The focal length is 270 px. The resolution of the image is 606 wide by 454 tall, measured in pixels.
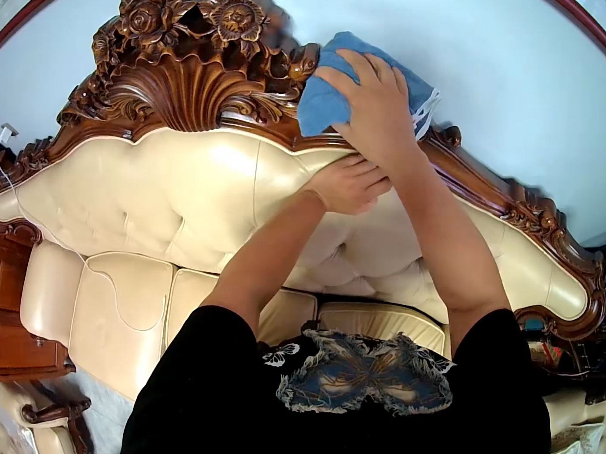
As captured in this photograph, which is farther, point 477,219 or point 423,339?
point 423,339

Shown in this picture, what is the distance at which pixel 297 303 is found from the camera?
0.89 m

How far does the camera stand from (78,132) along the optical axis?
49.1 centimetres

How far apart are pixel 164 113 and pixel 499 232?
78.0 cm

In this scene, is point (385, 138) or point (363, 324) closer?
point (385, 138)

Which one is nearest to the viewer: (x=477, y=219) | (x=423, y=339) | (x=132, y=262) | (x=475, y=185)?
(x=475, y=185)

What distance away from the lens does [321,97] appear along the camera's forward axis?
0.30m

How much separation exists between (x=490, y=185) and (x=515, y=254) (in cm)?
22.9

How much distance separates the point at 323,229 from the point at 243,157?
0.20m

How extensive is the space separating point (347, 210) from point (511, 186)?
0.44m

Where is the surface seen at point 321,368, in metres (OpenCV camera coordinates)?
(0.019, 0.138, 0.234)

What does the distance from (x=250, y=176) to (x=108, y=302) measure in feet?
2.98

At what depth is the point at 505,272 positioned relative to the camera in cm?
55.5

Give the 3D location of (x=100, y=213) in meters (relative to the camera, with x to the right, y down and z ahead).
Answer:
(-0.617, -0.039, 0.639)

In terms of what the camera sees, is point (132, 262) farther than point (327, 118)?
Yes

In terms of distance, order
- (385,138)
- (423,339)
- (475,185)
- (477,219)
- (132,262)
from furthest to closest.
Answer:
(132,262) → (423,339) → (477,219) → (475,185) → (385,138)

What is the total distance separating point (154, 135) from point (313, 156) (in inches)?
12.78

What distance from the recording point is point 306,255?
0.60 metres

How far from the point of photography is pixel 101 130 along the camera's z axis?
1.545 ft

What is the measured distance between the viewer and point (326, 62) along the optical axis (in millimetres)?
311

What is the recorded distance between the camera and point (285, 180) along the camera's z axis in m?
0.48

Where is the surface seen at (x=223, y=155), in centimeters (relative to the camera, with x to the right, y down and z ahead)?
(-14.6, -13.0, 46.1)

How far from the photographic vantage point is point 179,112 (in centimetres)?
37.4
